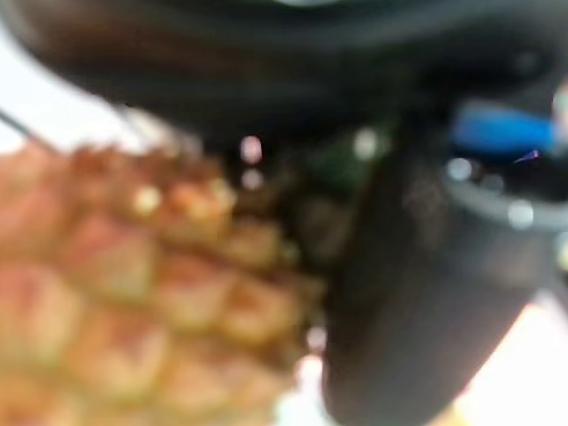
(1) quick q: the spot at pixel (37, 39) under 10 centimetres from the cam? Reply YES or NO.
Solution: YES
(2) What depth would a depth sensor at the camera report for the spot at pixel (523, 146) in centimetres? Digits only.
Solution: 4.8
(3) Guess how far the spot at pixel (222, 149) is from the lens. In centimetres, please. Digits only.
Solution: 7.4
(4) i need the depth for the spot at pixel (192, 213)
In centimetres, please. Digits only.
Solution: 6.8
